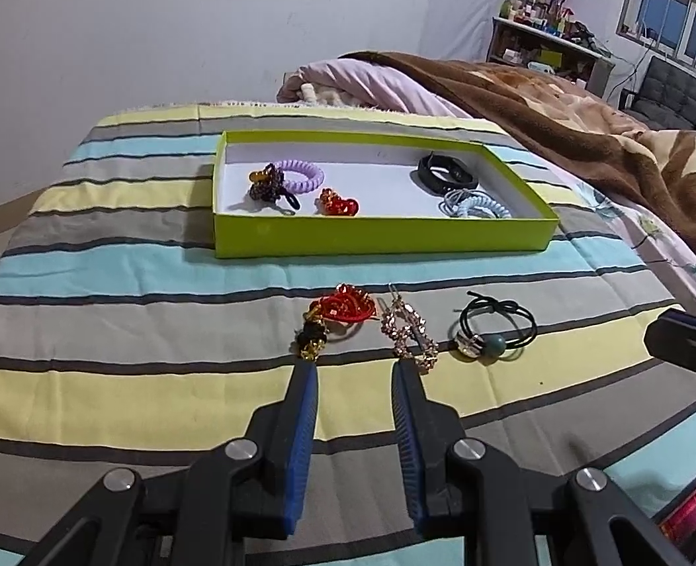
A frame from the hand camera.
point <408, 64> z distance from camera:
774mm
camera-to-point <644, 219> distance:
515mm
point-to-point distance point <253, 478>–point <179, 182>:
314mm
point <253, 478> distance to camera:
75mm
